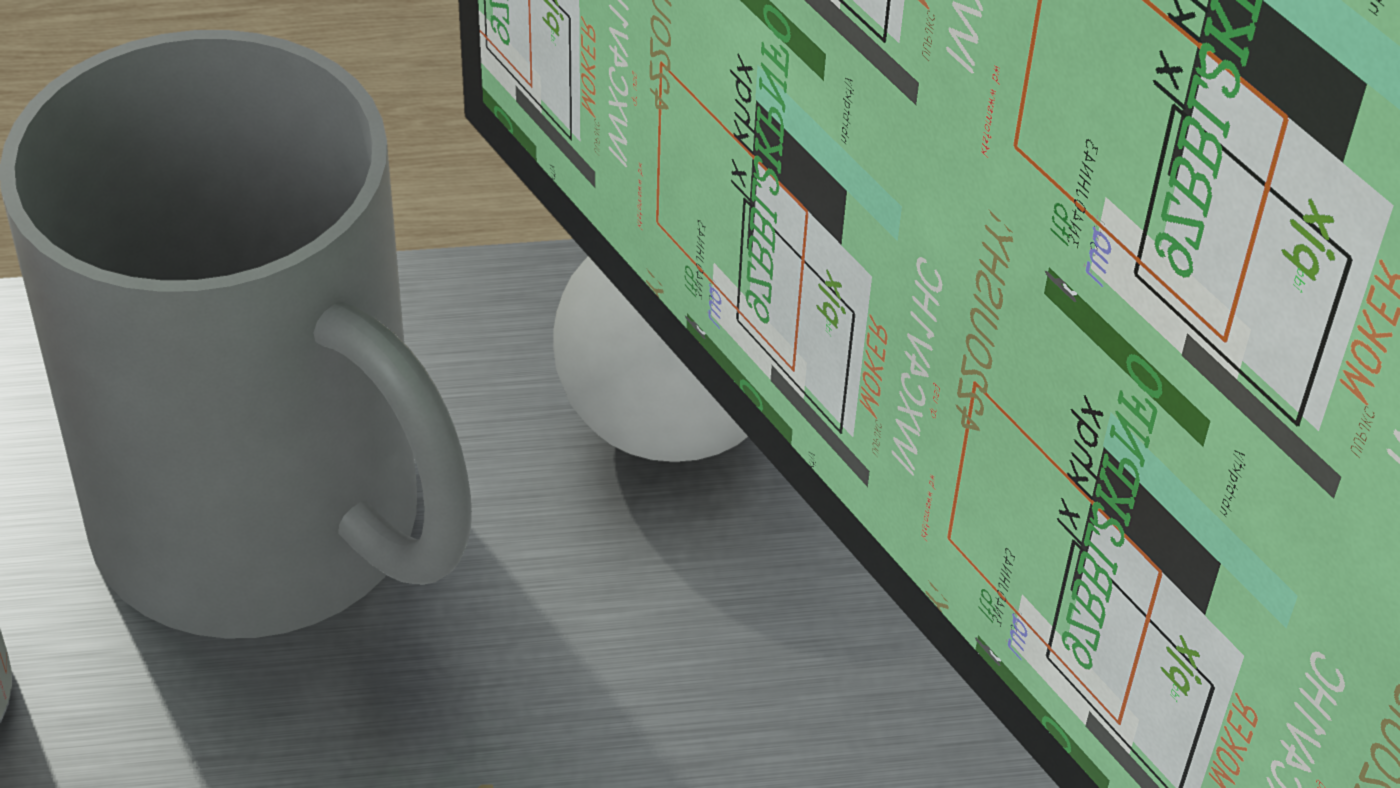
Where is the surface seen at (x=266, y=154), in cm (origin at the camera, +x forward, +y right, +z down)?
(56.1, -9.8, -5.4)

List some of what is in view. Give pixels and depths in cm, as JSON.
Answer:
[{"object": "mug", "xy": [242, 372], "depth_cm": 50.6}]

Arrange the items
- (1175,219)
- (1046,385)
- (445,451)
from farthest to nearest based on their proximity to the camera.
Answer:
(445,451) → (1046,385) → (1175,219)

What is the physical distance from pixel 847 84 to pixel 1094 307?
0.06 metres

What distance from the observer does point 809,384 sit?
0.41m

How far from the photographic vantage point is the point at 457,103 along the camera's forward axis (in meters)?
1.73

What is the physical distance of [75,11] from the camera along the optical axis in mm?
1783

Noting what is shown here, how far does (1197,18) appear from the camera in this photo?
0.29 metres

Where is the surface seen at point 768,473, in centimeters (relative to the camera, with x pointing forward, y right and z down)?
(61.0, 1.7, 1.9)

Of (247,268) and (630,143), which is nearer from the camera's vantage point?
(630,143)

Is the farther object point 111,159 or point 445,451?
point 111,159

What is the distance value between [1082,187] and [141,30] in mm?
1535

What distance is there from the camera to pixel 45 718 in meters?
0.56

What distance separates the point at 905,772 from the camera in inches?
21.78

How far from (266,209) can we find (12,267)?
109.6 centimetres

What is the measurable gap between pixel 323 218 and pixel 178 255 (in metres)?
0.04

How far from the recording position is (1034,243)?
0.34 metres

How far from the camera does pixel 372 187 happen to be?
19.97 inches
